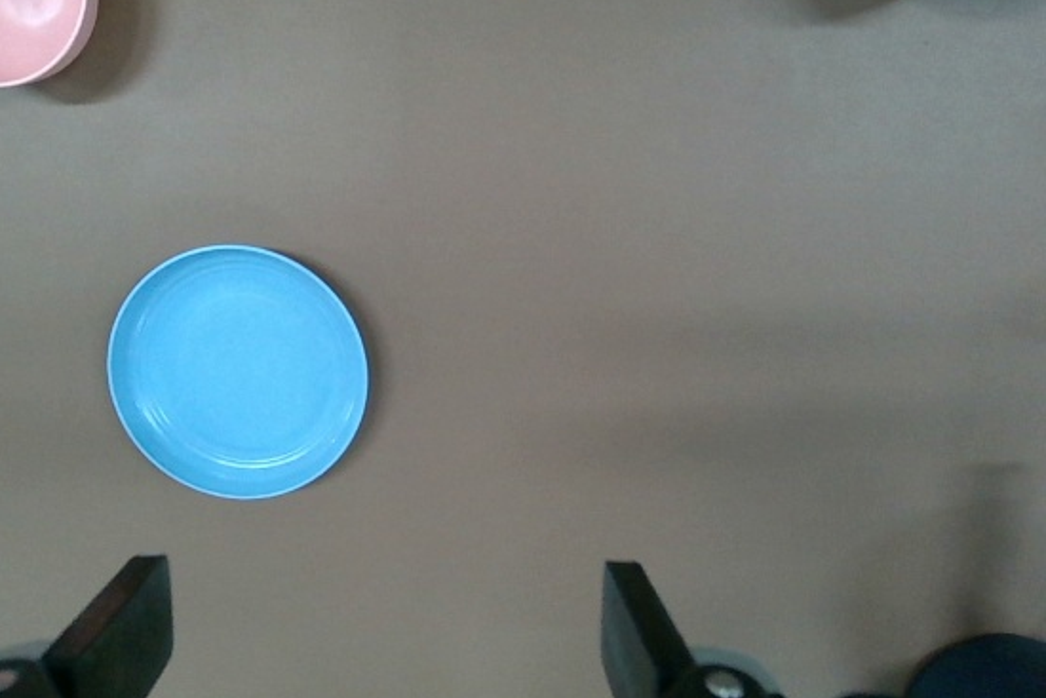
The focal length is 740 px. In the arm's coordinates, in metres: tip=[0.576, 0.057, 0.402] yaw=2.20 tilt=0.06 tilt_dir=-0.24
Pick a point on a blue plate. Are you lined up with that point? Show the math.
Blue plate: at (238, 371)
Spot straight below the gripper: (446, 308)
Offset right in the image ~ -0.163 m
Offset up in the image ~ -0.049 m
Image right, in the arm's axes = (cos(yaw), sin(yaw)) = (cos(2.20), sin(2.20)) = (-0.589, 0.808)
Image up, in the arm's axes = (-sin(yaw), cos(yaw)) = (-0.808, -0.589)
Move = offset right * image right + offset up * image up = -0.163 * (-0.589, 0.808) + (-0.049) * (-0.808, -0.589) = (0.136, -0.103) m
Target = tip + move = (0.576, 0.057) + (0.136, -0.103) = (0.712, -0.046) m
Length of the move = sqrt(0.136**2 + (-0.103)**2) = 0.171 m
Lined up (within 0.02 m)? 0.171 >= 0.02, so no
